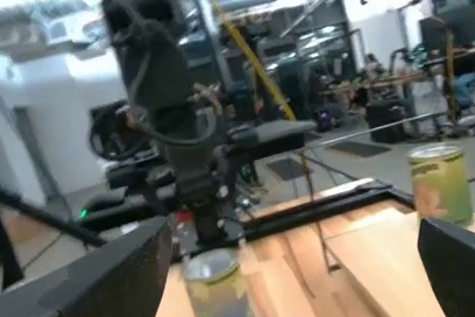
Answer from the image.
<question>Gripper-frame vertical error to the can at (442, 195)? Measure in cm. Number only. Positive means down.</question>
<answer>13.9</answer>
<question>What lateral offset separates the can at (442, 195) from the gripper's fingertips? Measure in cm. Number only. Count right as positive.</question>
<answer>20.7</answer>
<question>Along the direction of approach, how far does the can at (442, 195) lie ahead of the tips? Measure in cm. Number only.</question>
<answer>32.3</answer>
